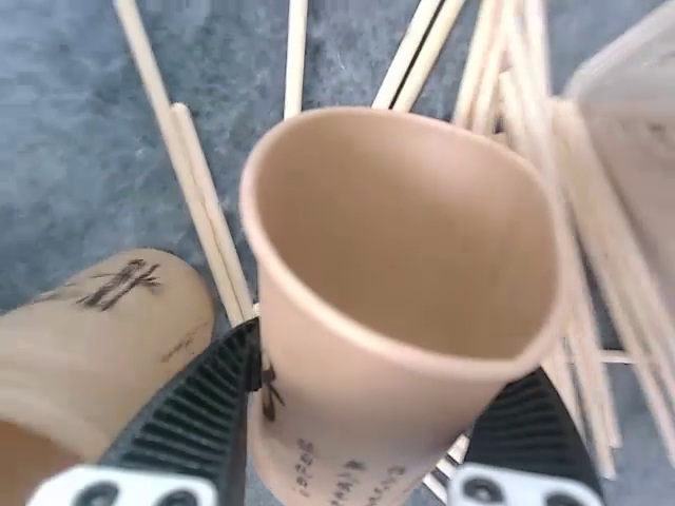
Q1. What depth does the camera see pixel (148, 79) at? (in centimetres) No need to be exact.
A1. 16

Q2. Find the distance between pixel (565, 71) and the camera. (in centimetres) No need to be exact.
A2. 17

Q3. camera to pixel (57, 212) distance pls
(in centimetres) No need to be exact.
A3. 18

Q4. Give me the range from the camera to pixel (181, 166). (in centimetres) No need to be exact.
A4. 17

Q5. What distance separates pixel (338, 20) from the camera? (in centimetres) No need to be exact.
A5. 16

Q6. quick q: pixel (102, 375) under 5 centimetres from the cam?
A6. No

